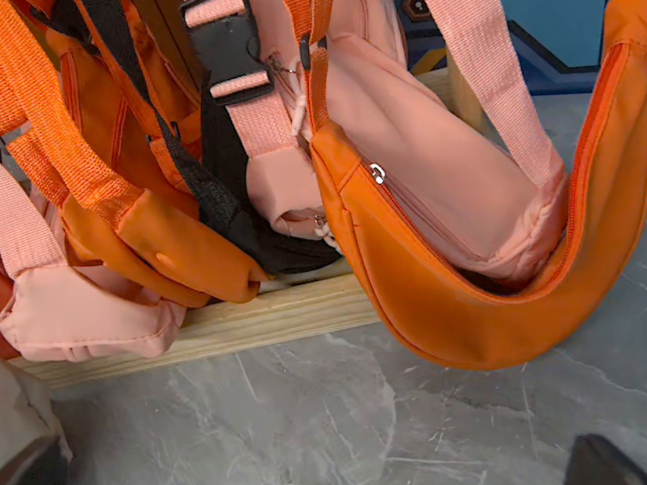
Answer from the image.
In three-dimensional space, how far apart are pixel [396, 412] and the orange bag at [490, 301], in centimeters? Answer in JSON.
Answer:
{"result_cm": 13.0}
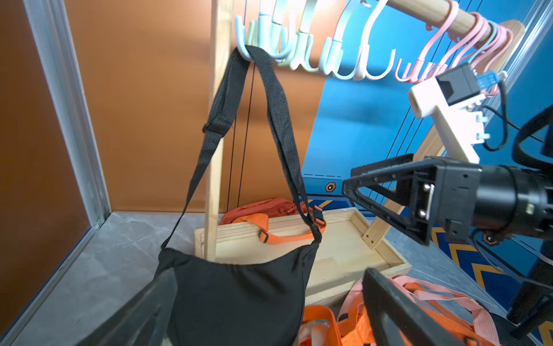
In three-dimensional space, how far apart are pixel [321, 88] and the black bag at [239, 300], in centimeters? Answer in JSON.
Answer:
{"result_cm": 51.6}
